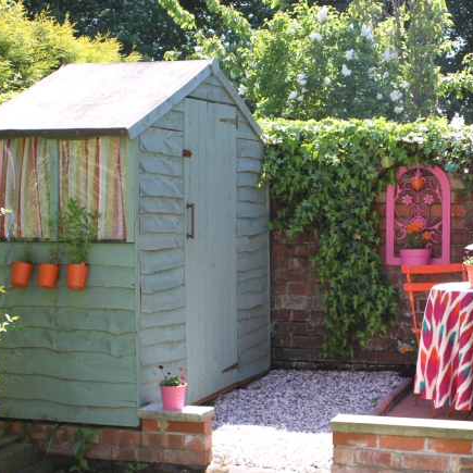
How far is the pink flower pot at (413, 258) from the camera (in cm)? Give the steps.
Edges: (400, 257), (430, 256)
Physical span ≈ 23.8 cm
Span in pixels = √((430 - 400)² + (257 - 256)²) = 30 px
Focal length ≈ 810 px
Distance from the camera = focal length × physical span / span in pixels = 810 × 23.8 / 30 = 642.6 cm
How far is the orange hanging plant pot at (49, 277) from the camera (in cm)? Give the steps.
Edges: (48, 262), (48, 288)
Physical span ≈ 14.7 cm
Span in pixels = 288 - 262 = 26 px
Distance from the camera = focal length × physical span / span in pixels = 810 × 14.7 / 26 = 458.0 cm
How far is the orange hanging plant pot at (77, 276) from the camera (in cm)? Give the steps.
Edges: (77, 263), (77, 290)
Physical span ≈ 15.1 cm
Span in pixels = 290 - 263 = 27 px
Distance from the camera = focal length × physical span / span in pixels = 810 × 15.1 / 27 = 453.0 cm
